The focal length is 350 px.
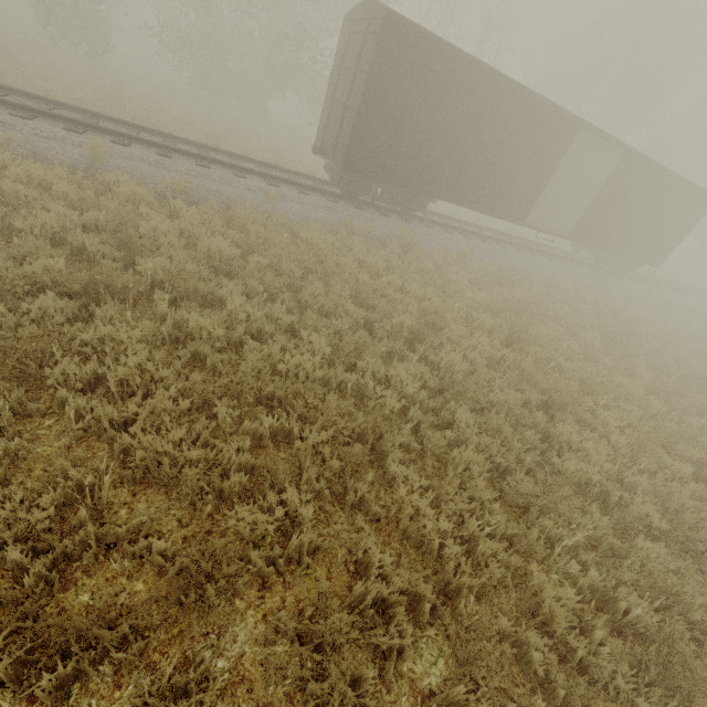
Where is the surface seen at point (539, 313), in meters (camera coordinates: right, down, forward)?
(5.58, -1.21, 10.59)

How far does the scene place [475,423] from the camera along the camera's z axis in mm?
5484

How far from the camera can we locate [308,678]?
8.87 ft

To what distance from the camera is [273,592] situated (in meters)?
3.07

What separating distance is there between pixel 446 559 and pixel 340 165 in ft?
34.8

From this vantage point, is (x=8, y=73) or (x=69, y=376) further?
(x=8, y=73)

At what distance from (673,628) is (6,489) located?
6.44 meters

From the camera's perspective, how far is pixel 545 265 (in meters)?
15.9

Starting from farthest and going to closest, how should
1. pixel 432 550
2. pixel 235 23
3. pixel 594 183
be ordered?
pixel 235 23, pixel 594 183, pixel 432 550

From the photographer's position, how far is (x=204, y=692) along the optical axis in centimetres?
247

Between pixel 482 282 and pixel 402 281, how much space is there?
2.97 m

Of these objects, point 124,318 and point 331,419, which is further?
point 124,318

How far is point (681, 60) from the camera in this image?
1006 inches

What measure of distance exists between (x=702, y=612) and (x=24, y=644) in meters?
5.99

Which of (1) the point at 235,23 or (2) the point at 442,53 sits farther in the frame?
(1) the point at 235,23

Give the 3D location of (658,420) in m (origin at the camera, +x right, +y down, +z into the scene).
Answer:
(6.97, 1.52, 8.06)

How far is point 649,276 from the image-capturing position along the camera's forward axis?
23.4 meters

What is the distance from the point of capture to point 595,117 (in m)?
30.1

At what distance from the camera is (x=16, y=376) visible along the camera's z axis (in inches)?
153

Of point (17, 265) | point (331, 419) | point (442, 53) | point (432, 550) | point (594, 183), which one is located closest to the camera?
point (432, 550)

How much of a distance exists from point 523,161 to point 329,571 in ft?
45.6

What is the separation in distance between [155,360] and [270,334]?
6.10 feet

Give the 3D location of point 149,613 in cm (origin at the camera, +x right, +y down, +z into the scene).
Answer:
(-148, 188, 256)
